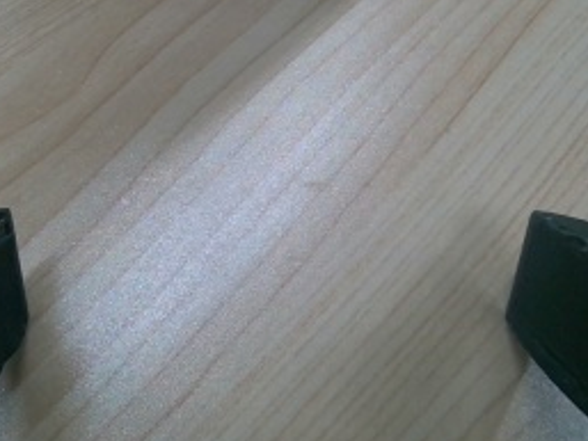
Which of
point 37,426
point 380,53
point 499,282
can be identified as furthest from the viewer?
point 380,53

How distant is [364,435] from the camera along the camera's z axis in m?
0.091

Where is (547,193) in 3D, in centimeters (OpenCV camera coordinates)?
(5.6, -0.6, 11.7)

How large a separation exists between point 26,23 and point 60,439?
10.0 centimetres

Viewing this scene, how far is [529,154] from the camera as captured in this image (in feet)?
0.397

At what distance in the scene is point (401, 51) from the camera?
13.0cm

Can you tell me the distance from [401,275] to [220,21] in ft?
0.255

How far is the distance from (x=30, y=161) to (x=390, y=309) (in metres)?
0.083

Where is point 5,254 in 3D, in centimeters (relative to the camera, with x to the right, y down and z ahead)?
(-4.6, 0.5, 7.5)

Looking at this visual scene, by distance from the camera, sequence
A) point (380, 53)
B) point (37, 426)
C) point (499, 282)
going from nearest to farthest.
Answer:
point (37, 426) < point (499, 282) < point (380, 53)

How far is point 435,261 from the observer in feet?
0.350

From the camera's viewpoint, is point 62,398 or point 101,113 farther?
point 101,113

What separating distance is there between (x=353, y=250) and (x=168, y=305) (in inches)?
1.56

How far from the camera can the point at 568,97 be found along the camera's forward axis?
12.9cm

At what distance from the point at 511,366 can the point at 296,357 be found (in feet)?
0.136

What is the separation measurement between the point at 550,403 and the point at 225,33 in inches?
4.26

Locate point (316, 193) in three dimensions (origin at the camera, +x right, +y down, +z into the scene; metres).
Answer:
(0.005, -0.006, 0.110)

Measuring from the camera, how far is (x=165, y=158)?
4.29 inches

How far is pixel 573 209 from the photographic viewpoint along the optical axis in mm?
116

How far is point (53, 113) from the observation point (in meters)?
0.110

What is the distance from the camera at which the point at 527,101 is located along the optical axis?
12.7cm
